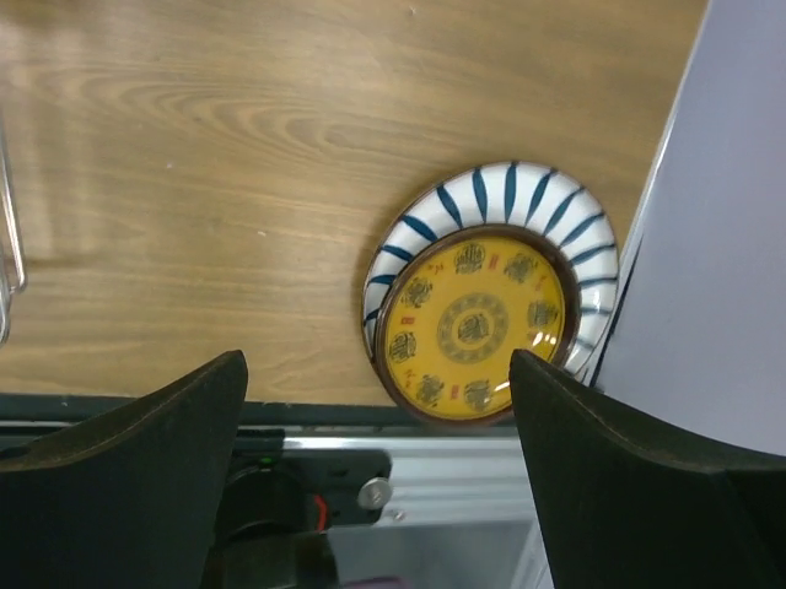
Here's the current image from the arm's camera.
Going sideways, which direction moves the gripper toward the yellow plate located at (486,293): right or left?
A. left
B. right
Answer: B
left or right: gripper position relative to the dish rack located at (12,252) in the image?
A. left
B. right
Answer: B
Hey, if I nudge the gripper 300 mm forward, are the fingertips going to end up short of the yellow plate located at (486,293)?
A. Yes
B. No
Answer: B
